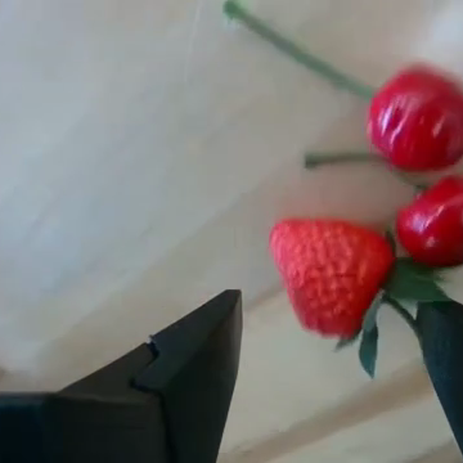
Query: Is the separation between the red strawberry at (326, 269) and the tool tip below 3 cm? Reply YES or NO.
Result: YES.
